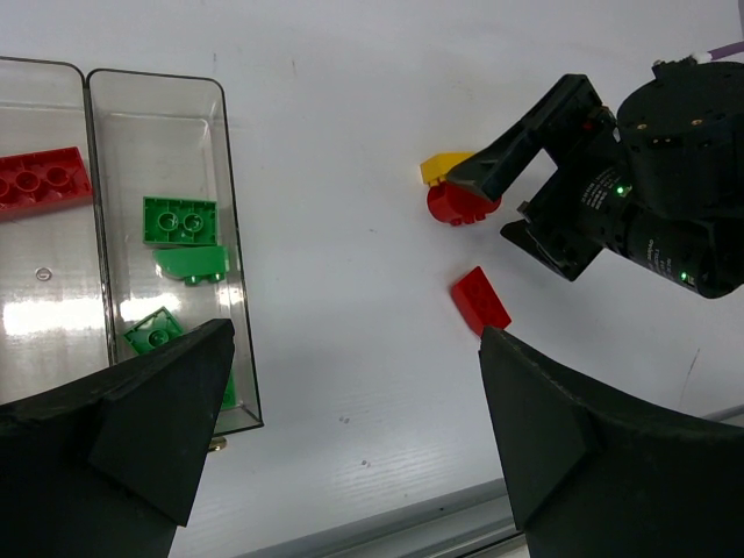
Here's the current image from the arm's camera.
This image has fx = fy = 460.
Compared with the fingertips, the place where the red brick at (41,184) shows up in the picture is higher.
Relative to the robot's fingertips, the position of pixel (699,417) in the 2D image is lower.
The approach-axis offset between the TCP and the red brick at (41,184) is 14 cm.
